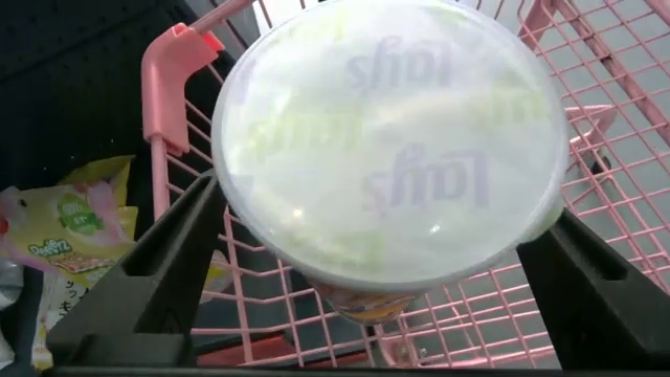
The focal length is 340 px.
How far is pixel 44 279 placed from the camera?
1.428 feet

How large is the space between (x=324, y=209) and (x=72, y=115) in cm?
47.2

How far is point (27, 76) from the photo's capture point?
13.86 inches

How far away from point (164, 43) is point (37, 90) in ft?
0.844

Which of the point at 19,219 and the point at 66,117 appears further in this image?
the point at 66,117

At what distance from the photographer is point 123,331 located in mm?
65

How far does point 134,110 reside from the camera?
16.38 inches

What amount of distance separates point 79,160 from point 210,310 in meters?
0.297

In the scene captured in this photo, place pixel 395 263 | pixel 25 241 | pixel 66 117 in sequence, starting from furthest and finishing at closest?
pixel 66 117, pixel 25 241, pixel 395 263

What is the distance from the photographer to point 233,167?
0.214ft

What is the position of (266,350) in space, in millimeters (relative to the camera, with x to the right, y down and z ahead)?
(-71, 173, 368)

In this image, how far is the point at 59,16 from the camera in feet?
0.993

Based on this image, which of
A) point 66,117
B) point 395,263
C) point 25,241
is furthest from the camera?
point 66,117

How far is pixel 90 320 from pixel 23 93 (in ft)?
1.427

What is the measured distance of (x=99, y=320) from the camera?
0.067m

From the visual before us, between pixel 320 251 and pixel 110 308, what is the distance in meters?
0.046

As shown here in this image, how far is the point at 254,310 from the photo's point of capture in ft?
1.235

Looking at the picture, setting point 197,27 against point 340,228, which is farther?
point 197,27

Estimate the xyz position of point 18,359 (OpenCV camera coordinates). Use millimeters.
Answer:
(-389, 211, 429)

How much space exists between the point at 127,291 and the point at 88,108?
0.425 meters

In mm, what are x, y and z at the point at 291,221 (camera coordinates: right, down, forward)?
(-7, 6, 61)

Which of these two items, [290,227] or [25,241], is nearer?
[290,227]

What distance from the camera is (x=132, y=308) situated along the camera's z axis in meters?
0.070
